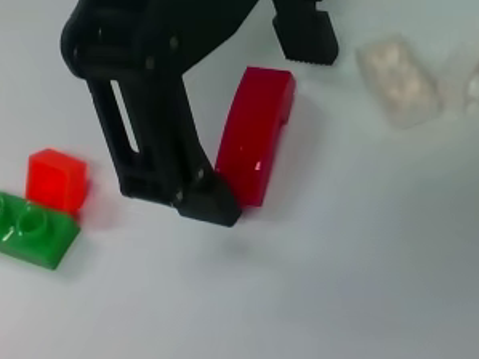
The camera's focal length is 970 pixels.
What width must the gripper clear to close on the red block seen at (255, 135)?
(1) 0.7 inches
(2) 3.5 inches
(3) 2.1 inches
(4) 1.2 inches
1
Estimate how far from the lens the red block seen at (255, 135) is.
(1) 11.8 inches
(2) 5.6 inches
1
